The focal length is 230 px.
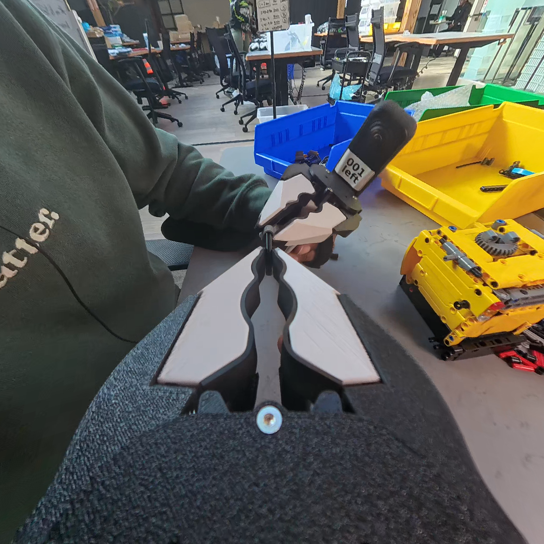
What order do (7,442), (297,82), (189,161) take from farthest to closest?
(297,82) → (189,161) → (7,442)

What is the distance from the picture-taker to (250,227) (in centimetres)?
35.9

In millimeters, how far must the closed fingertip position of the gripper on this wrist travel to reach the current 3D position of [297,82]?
4543

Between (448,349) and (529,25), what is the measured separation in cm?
626.7

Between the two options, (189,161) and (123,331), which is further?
(189,161)

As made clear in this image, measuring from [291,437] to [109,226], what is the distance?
0.783 feet

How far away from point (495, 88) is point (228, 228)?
0.829 metres

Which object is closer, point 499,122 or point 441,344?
point 441,344

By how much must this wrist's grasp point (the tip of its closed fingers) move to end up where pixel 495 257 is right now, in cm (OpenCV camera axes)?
(19.0, 0.2, 4.1)

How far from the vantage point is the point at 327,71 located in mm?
4694

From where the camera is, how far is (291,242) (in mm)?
173

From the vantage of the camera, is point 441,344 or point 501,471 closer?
point 501,471

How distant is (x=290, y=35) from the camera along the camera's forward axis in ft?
6.971

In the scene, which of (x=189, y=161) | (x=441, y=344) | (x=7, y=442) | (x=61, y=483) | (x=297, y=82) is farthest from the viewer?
(x=297, y=82)

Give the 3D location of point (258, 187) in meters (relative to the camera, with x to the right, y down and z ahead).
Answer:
(-0.020, -0.124, 0.335)

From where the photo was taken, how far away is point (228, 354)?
70 mm

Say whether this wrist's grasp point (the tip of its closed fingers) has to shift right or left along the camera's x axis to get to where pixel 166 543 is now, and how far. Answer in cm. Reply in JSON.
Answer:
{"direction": "left", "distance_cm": 1.7}

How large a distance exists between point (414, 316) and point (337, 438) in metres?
0.269

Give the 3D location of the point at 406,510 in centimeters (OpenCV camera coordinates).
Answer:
(2.3, 4.1, 4.0)

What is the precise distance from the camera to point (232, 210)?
33.3cm

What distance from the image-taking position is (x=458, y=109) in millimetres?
490

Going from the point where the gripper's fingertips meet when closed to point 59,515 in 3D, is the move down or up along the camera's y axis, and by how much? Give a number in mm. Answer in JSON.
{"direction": "down", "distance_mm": 59}

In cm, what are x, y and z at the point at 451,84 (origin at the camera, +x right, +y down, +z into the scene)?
(204.0, -213.0, 259.8)

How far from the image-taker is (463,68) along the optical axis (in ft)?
13.502

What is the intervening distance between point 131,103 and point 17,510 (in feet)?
1.251

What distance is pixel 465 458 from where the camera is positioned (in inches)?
1.94

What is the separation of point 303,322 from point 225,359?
3.0cm
